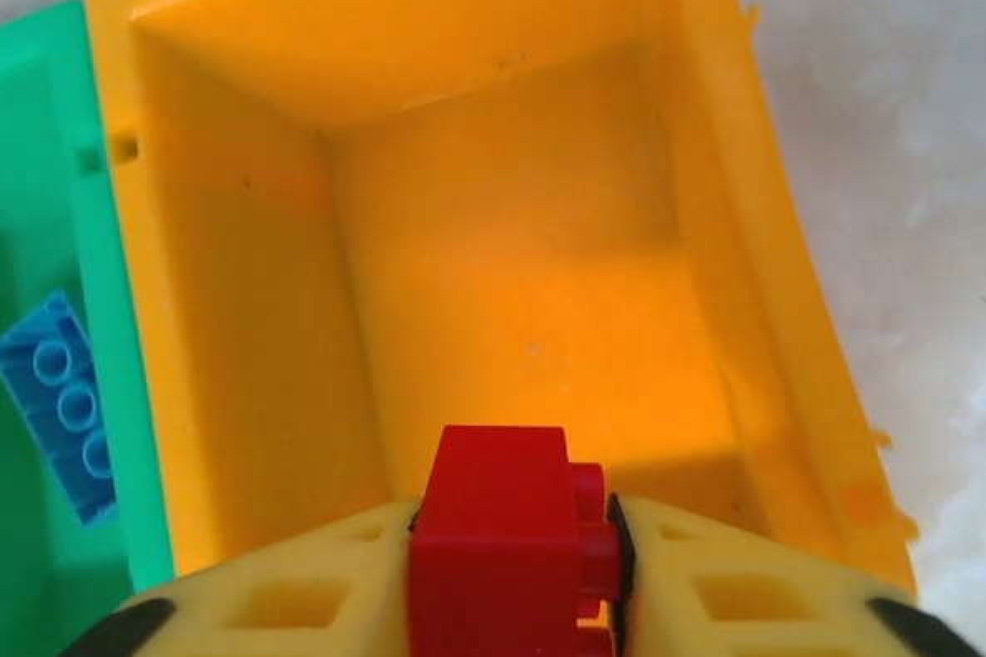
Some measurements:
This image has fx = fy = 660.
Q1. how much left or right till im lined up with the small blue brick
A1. 5.6 in left.

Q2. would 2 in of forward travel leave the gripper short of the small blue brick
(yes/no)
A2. Yes.

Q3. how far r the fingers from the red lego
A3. 0.7 in.

